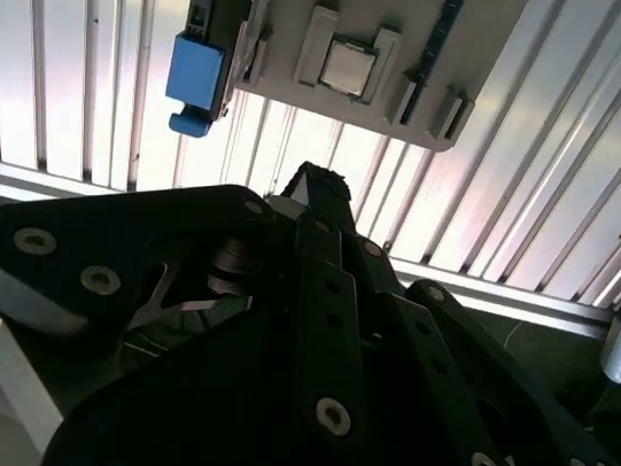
Query: Compare the depth of point (518, 383) and point (28, 410). Which is farther?
Result: Point (518, 383).
Query: Tell me if point (450, 21) is nearer to the camera than 20 inches. (Y/N)
Result: Y.
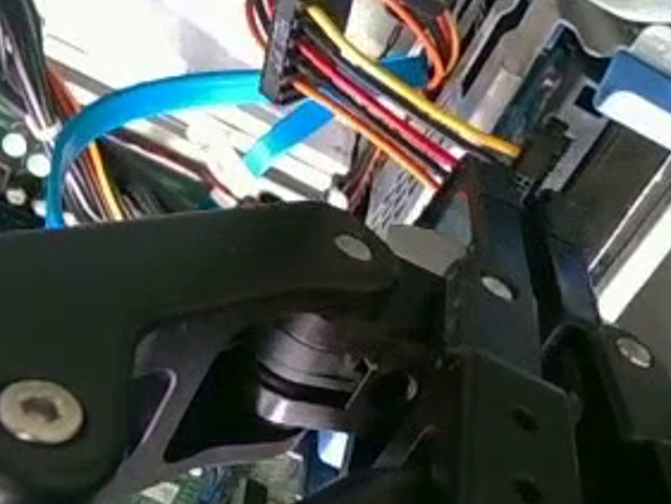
Query: Compare the depth of point (15, 56) and point (579, 106). Which is farther?
Result: Point (15, 56).
Query: Tell me if point (593, 27) is nearer to the camera than 3 inches. (Y/N)
Result: N.
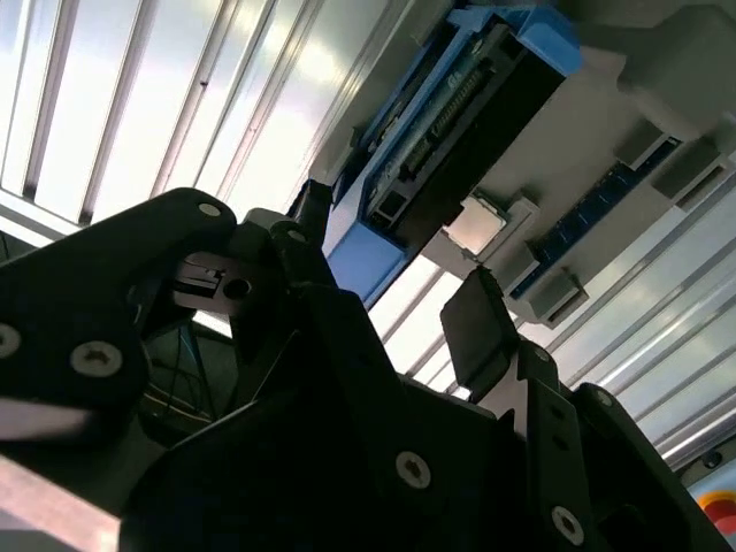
Query: Compare the depth of point (528, 81) and point (664, 464). Which is farther?
Result: Point (528, 81).
Query: Tell me if point (77, 273) is nearer to the camera than 7 inches. (Y/N)
Result: Y.
